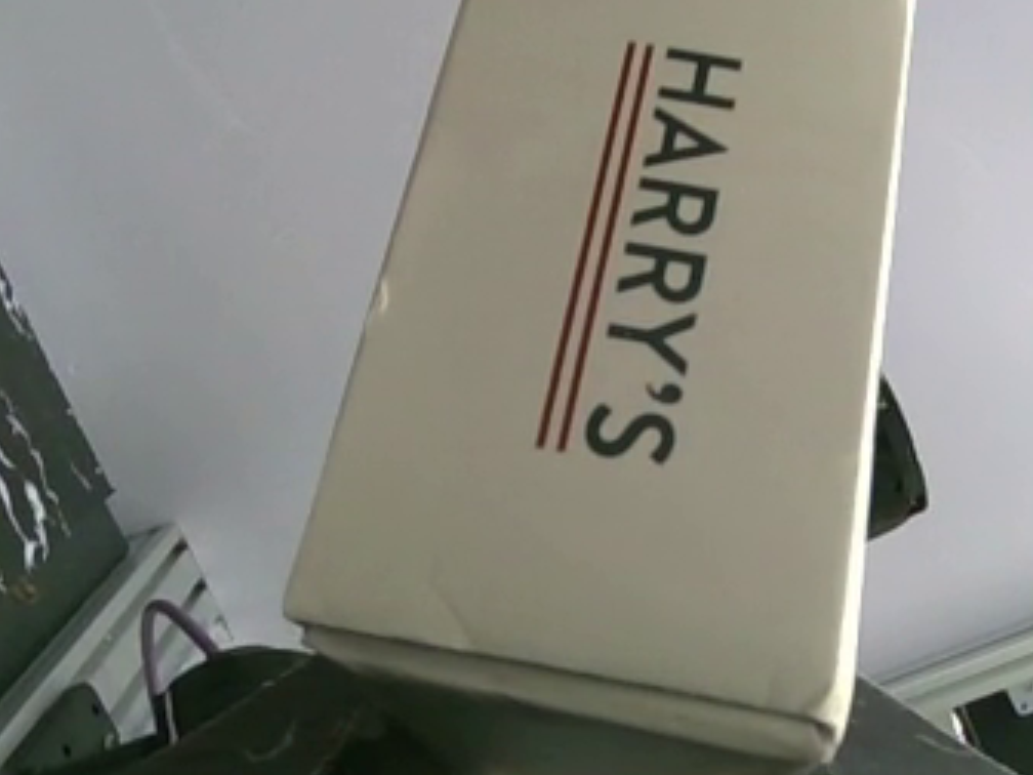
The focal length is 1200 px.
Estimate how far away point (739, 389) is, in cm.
7.3
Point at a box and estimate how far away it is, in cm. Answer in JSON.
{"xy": [588, 527], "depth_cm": 6.9}
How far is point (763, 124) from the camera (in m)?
0.08
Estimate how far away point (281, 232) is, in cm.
74.0
